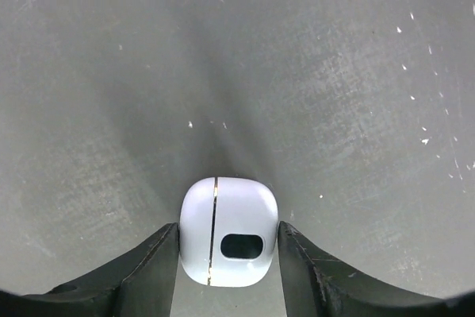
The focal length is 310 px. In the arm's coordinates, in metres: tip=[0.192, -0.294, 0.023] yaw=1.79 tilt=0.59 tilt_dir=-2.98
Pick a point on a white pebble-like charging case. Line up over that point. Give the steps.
White pebble-like charging case: pixel (237, 215)
Going straight down, the gripper lands at: (227, 231)
Offset right in the picture ≈ 0.005 m
Offset up in the picture ≈ 0.012 m
Picture right, in the arm's axes = (cos(yaw), sin(yaw)) = (cos(1.79), sin(1.79)) = (-0.217, 0.976)
Picture up, in the arm's axes = (-sin(yaw), cos(yaw)) = (-0.976, -0.217)
Move = offset right × picture right + offset up × picture up = 0.005 × (-0.217, 0.976) + 0.012 × (-0.976, -0.217) = (-0.013, 0.002) m
Goal = tip + move = (0.192, -0.294) + (-0.013, 0.002) = (0.179, -0.292) m
Length of the move = √((-0.013)² + 0.002²) = 0.013 m
Already lined up (within 0.02 m)? 0.013 < 0.02, so yes
